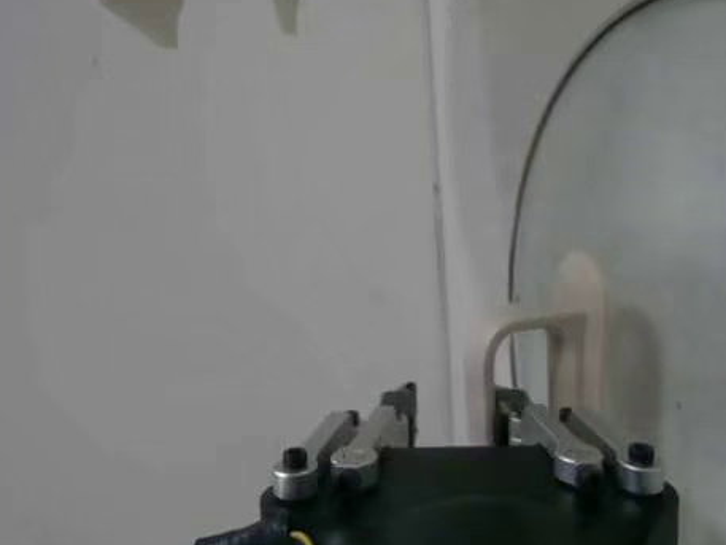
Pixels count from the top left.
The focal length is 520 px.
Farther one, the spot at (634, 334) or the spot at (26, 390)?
The spot at (26, 390).
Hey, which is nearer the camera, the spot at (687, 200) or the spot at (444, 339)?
The spot at (687, 200).
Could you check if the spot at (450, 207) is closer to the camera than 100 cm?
Yes.
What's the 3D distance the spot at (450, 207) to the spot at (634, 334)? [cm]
31.0 cm.
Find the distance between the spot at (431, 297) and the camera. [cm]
55.6 cm.
